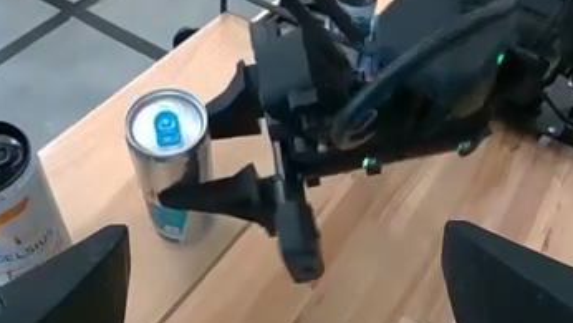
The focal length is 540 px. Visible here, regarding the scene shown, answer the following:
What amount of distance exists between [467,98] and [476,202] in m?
0.411

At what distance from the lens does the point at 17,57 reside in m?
1.991

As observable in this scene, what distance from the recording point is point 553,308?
0.077 m

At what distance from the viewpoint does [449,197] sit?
2.205ft

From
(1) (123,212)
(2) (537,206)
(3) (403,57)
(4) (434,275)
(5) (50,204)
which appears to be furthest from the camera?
(2) (537,206)

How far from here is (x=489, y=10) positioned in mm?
266

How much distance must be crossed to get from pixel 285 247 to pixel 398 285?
0.323 metres

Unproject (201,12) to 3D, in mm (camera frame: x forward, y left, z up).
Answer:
(2265, 367, 637)

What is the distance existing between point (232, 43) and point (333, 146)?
29.8 cm

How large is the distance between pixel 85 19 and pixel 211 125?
204.6 centimetres

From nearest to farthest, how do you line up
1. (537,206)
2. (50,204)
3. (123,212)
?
1. (50,204)
2. (123,212)
3. (537,206)

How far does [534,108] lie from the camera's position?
29.37 inches

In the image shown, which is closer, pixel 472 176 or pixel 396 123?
pixel 396 123

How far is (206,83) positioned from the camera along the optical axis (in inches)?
21.49

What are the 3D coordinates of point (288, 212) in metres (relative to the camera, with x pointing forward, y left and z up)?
(0.310, -0.001, -0.029)

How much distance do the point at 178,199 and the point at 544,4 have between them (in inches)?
10.61

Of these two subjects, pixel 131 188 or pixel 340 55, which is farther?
pixel 131 188

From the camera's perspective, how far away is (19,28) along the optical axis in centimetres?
209.9

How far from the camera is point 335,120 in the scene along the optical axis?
0.975 ft

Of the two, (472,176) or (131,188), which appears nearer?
(131,188)

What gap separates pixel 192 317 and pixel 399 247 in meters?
0.243

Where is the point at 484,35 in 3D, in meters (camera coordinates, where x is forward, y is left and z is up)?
(0.270, -0.095, 0.061)

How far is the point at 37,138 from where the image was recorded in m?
1.745
